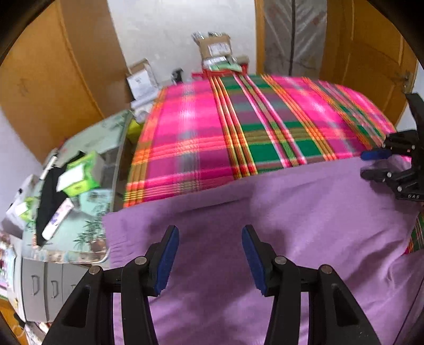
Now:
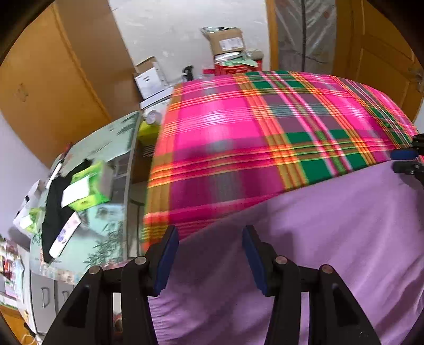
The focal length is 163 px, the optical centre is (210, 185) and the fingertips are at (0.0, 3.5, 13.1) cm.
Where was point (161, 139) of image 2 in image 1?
[144, 132]
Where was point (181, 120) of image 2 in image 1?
[161, 117]
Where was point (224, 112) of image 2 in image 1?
[196, 111]
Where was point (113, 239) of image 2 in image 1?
[101, 218]
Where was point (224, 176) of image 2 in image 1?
[189, 162]
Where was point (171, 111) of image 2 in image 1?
[154, 110]
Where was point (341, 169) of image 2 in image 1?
[290, 155]
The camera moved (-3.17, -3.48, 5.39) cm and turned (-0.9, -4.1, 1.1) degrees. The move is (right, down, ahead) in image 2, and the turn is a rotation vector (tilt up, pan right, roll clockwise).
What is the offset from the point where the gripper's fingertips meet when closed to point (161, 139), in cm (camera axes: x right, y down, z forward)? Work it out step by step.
Match in image 1: (144, 132)
Lens distortion: too large to triangulate
Depth by eye ≈ 22.8 cm
Right of the camera ≈ -7.3 cm
Down from the camera ≈ -6.9 cm
From the fingertips = (right, down, depth) - fingertips = (-7.3, -6.9, 22.8) - (0.0, 3.5, 13.1) = (-7.3, -10.4, 9.7) cm
If I closed now, would that point be between the fingertips? no
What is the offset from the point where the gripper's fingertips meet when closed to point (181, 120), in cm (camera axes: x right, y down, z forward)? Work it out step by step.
Match in image 1: (161, 117)
Lens distortion: small
Corrected for the turn = (161, 117) rotated by (0.9, 4.1, -1.1) degrees = (172, 116)
Shift in x = 172 - 181 = -9 px, too small to triangulate
Depth by eye ≈ 24.4 cm
Right of the camera ≈ -4.7 cm
Down from the camera ≈ -10.5 cm
From the fingertips = (right, down, depth) - fingertips = (-4.7, -10.5, 24.4) - (0.0, 3.5, 13.1) = (-4.7, -14.0, 11.3) cm
If I closed now, would that point be between the fingertips? no
